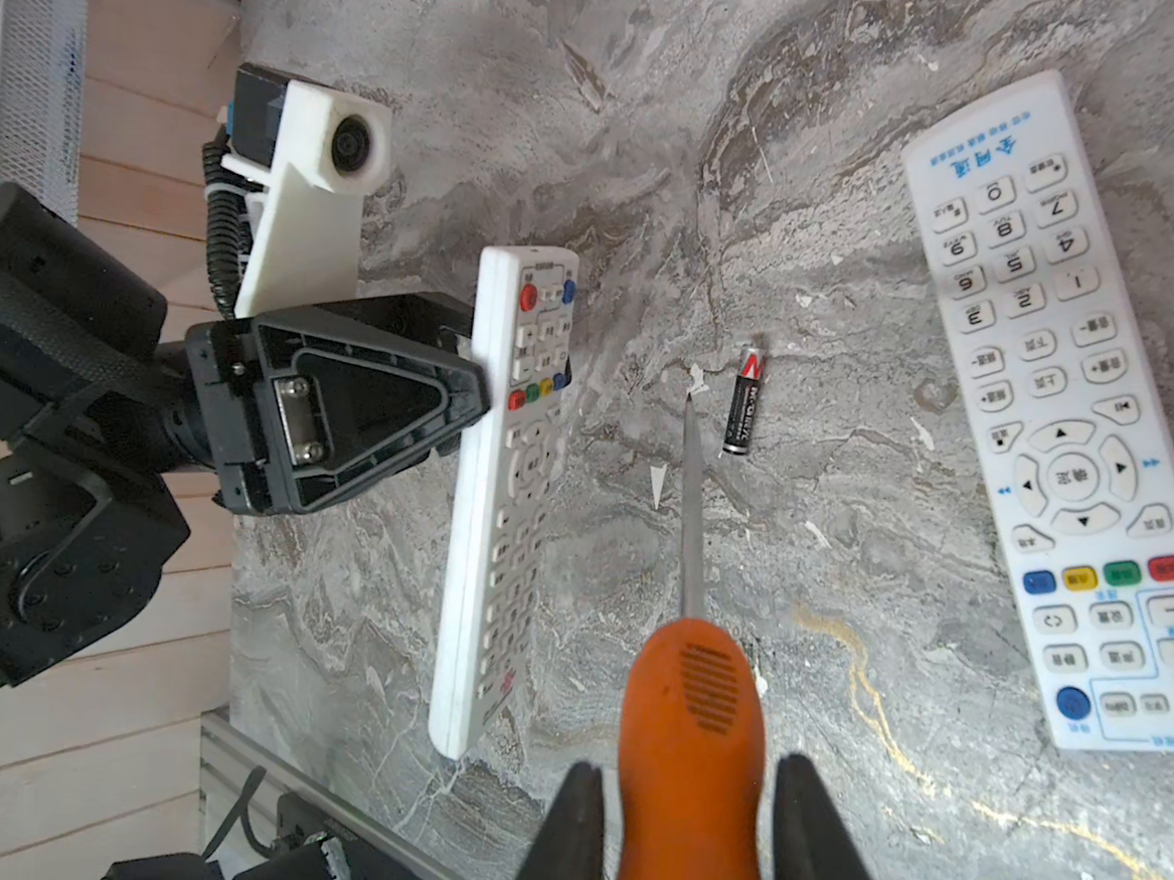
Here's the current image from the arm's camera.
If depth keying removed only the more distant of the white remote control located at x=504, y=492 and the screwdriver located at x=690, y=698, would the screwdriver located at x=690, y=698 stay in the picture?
Yes
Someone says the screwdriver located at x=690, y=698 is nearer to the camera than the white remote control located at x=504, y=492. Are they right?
Yes
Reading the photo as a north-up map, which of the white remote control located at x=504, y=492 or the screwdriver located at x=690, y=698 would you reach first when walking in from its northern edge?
The white remote control
